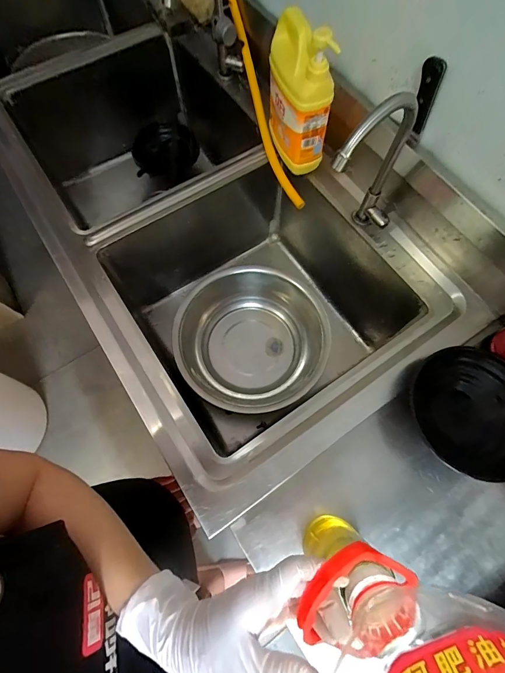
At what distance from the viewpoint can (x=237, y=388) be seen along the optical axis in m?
0.811

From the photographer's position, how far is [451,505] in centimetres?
51.1

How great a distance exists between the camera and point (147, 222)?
0.669 metres

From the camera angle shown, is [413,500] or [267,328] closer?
[413,500]

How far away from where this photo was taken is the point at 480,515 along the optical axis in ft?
1.652

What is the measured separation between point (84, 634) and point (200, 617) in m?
0.086

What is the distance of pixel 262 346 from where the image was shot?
2.838ft

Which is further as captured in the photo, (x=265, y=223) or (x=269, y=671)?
(x=265, y=223)

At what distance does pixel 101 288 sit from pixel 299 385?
1.487ft

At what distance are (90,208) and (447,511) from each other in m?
1.225

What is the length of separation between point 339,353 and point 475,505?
436 millimetres

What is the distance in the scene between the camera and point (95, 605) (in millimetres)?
262

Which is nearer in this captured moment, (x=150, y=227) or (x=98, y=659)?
(x=98, y=659)

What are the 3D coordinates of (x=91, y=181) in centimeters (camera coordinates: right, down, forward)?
(-50.8, -48.9, 104.1)

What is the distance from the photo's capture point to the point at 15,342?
1410mm

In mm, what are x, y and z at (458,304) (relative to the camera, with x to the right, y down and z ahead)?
(364, -56, 583)

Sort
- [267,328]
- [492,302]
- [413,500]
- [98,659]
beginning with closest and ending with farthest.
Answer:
1. [98,659]
2. [413,500]
3. [492,302]
4. [267,328]

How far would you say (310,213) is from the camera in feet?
3.004

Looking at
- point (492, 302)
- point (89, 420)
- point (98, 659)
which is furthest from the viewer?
point (89, 420)

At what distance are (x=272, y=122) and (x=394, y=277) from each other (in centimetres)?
41.0

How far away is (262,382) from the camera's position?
2.704 ft

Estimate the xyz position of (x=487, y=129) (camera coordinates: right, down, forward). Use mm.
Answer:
(351, -308, 492)

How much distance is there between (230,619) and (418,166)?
727 millimetres
